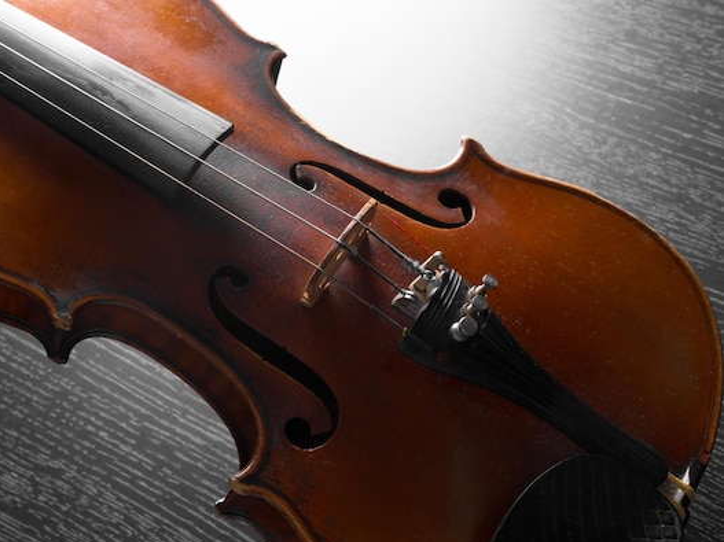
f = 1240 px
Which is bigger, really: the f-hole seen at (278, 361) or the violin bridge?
The f-hole
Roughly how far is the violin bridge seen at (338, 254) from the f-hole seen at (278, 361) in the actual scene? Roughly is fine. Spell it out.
Forty-one millimetres
